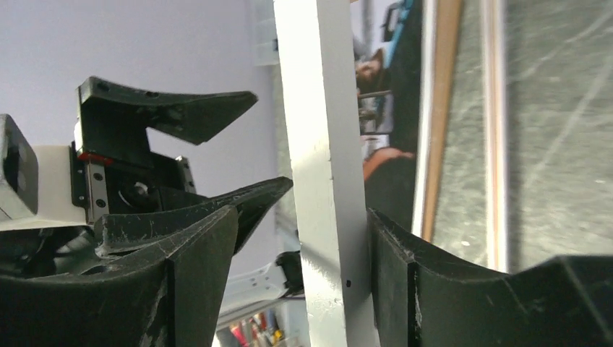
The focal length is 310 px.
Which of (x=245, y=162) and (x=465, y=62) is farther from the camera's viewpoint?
(x=245, y=162)

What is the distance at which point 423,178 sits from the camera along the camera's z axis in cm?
47.0

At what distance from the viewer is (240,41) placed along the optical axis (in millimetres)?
818

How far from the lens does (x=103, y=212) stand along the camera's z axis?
19.1 cm

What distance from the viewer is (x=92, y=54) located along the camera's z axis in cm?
66.3

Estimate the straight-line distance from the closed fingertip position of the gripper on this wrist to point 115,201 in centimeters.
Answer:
13.9

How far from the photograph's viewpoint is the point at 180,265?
3.27 inches

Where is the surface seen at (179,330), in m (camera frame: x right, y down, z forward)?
(-0.035, 0.042, 0.083)

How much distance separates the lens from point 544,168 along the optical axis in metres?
0.33

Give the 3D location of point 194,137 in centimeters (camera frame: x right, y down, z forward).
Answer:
(-10.6, -3.1, 28.1)

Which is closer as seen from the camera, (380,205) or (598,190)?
(598,190)

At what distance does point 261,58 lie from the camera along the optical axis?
0.81 m

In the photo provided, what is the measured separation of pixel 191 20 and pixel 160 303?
827mm

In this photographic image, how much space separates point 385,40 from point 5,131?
46.6 centimetres

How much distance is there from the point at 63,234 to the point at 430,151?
1.395 ft

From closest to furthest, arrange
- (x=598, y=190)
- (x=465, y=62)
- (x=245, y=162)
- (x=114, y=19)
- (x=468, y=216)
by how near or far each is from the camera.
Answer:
(x=598, y=190), (x=465, y=62), (x=468, y=216), (x=114, y=19), (x=245, y=162)

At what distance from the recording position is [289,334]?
1060 mm

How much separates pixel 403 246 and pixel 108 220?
0.523ft

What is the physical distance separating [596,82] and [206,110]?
354mm

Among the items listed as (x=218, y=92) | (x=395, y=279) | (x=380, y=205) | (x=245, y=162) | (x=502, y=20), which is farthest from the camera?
(x=245, y=162)

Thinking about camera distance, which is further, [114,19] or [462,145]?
[114,19]

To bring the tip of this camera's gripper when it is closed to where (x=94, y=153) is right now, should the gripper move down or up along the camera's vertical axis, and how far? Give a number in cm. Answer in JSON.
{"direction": "up", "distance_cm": 3.1}

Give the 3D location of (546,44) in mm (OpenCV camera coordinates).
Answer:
(238, -130, 315)

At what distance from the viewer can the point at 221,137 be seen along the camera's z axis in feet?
2.75

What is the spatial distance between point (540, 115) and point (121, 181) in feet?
1.31

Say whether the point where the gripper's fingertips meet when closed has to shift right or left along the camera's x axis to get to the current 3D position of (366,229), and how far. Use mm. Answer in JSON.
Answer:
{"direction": "right", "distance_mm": 28}

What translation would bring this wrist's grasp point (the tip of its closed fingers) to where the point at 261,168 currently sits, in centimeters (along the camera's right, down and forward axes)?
(-14.2, -3.0, 76.3)
